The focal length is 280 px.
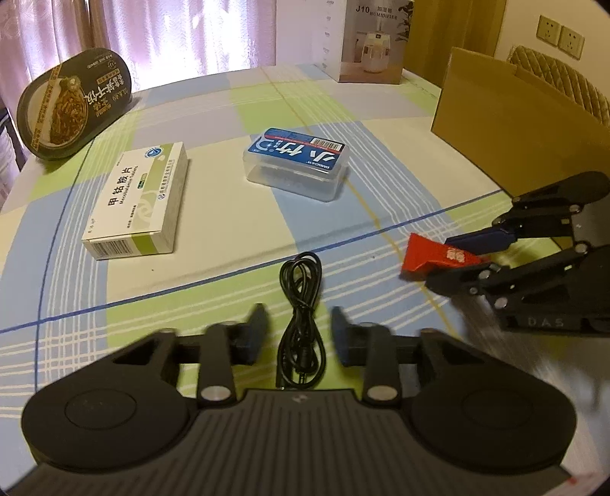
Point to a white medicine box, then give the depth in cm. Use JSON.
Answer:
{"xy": [137, 198], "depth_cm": 19.6}

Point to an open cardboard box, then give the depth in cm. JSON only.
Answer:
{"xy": [511, 111], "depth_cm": 22.0}

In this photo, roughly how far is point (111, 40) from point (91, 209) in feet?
3.77

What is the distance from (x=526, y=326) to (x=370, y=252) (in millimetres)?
124

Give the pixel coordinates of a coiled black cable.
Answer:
[301,305]

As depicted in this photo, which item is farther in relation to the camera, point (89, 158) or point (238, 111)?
point (238, 111)

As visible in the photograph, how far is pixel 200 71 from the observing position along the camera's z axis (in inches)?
43.90

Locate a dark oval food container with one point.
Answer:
[73, 103]

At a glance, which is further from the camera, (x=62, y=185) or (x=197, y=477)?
(x=62, y=185)

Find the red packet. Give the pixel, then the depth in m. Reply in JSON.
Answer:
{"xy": [431, 260], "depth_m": 0.177}

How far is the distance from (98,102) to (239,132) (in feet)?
0.78

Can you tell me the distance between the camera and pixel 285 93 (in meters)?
0.40

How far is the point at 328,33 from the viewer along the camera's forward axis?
0.41 m

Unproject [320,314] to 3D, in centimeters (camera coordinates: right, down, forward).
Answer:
(1.2, 4.4, 17.1)

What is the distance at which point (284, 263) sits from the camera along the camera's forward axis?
187mm

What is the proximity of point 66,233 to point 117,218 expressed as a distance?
8.4 cm

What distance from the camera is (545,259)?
0.359 ft

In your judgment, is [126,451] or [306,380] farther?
[306,380]

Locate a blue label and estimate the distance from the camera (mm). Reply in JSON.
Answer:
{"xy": [299, 149], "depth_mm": 232}

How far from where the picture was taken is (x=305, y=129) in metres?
0.32

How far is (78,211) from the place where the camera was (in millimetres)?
220

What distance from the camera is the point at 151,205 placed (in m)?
0.19

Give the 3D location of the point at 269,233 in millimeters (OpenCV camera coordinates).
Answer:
(-23, -7, 213)
